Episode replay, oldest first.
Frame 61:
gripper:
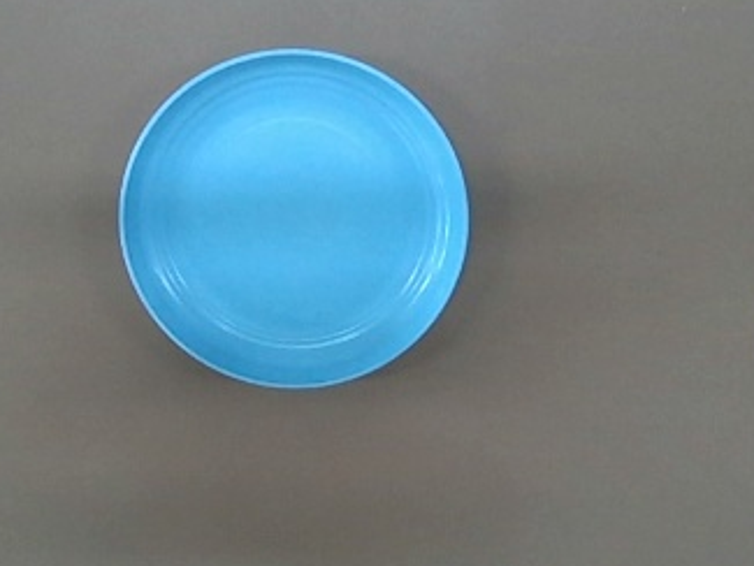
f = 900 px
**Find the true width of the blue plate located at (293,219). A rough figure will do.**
20 centimeters or so.

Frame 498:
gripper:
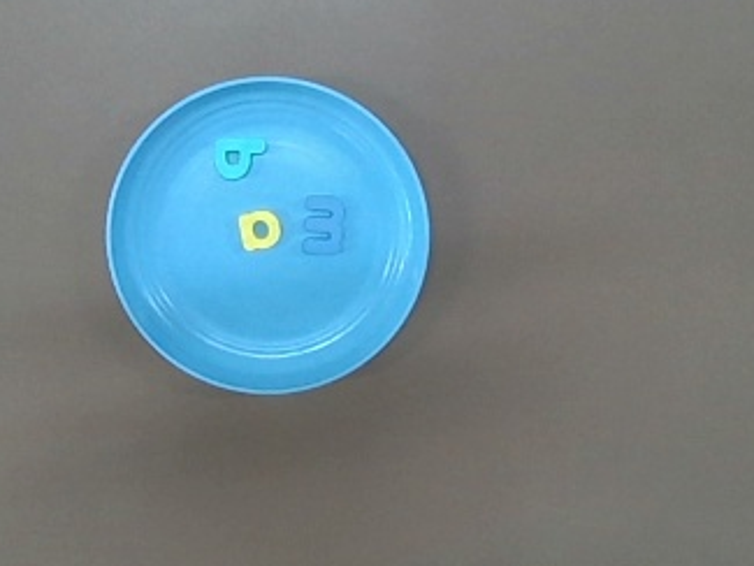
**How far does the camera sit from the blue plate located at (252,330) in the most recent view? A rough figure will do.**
The camera is 58 centimeters from the blue plate located at (252,330) in the most recent view.

